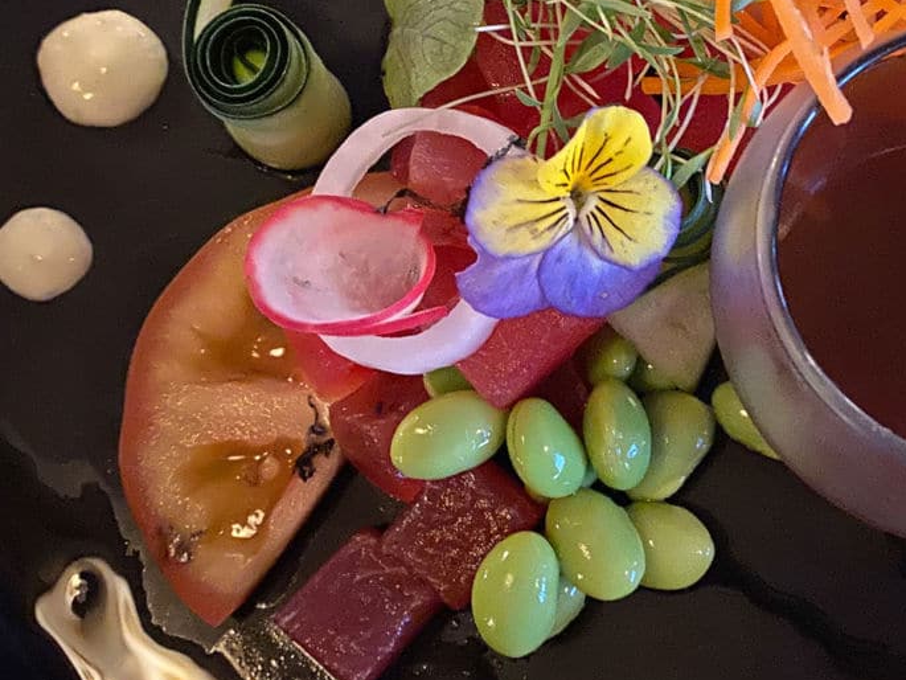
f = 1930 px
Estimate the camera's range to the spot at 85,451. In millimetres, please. 255
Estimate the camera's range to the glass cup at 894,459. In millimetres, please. 202
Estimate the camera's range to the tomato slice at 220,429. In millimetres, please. 252
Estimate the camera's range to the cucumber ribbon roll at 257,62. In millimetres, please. 251
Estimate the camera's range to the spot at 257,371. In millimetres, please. 257
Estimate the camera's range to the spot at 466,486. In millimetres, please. 245
